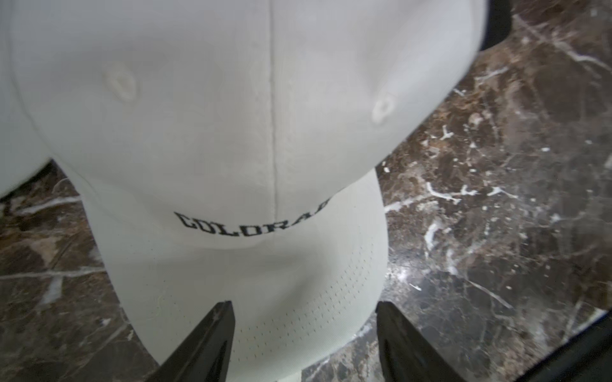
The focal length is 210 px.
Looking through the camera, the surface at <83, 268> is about 12.7 cm away.
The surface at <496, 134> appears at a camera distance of 19.2 cm.
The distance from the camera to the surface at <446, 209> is 17.4 cm.
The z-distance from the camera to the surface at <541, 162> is 19.7 cm.
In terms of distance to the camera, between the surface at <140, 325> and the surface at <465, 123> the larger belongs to the surface at <465, 123>.
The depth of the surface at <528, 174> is 19.3 cm.
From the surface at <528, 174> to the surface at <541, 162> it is 2.0 cm.
